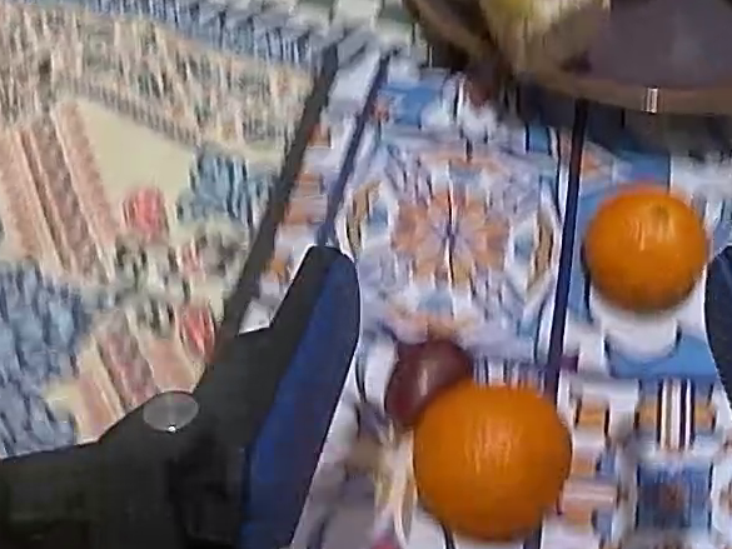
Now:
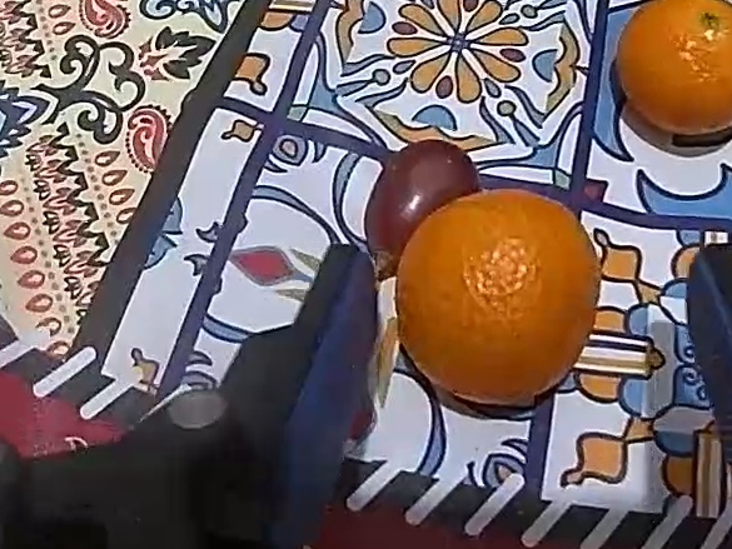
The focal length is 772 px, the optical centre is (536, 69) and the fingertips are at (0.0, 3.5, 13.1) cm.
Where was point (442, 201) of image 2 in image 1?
[446, 385]
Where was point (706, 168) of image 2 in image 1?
[662, 332]
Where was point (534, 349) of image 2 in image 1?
[522, 504]
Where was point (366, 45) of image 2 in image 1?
[373, 242]
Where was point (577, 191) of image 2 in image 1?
[554, 364]
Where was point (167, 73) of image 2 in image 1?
[207, 272]
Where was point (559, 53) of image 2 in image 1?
[536, 241]
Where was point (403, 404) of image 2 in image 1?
[423, 543]
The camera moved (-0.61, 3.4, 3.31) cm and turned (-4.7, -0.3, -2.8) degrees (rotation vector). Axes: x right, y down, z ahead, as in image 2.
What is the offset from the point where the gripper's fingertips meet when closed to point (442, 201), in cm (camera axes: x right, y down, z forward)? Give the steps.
Match in image 1: (446, 385)
Lens distortion: too large to triangulate
Depth ≈ 14.2 cm
Right of the camera = (x - centre x) × depth / focal length = (442 - 536) × 14.2 / 772 = -1.7 cm
Down from the camera = (y - centre y) × depth / focal length = (201 - 69) × 14.2 / 772 = 2.4 cm
Offset = (right, down, depth) - fingertips = (-1.7, 2.4, 14.2) - (0.0, 3.5, 13.1) = (-1.7, -1.1, 1.1) cm
Is that point where the fingertips would close? maybe
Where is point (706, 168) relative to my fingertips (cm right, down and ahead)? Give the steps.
Match in image 1: (662, 332)
Lens distortion: too large to triangulate
Depth ≈ 17.0 cm
Right of the camera = (x - centre x) × depth / focal length = (706 - 536) × 17.0 / 772 = 3.7 cm
Down from the camera = (y - centre y) × depth / focal length = (168 - 69) × 17.0 / 772 = 2.2 cm
Offset = (right, down, depth) - fingertips = (3.7, 2.2, 17.0) - (0.0, 3.5, 13.1) = (3.7, -1.3, 3.9) cm
Is that point where the fingertips would close? no
